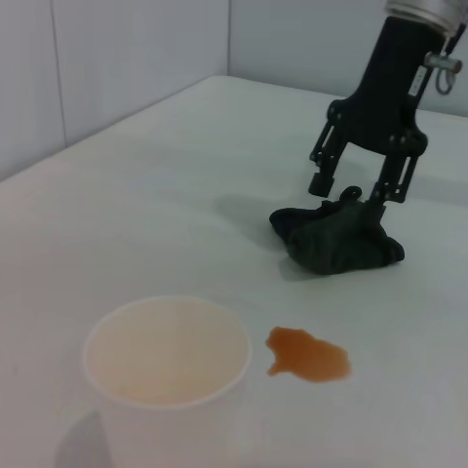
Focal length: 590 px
Query: If this image loads line by line from the top down, which of the rag or the stain appears on screen first?
Result: the rag
Query: After a top-bottom mirror of this image, would the stain sit in the left or right half?
Result: right
Query: If you pull the rag toward the centre of the photo, on which side of it are you, left or right?
Result: left
Query: Were the rag exchanged with an item placed at the very middle of the picture, in which direction, right or left, would the item be carried?
Result: right
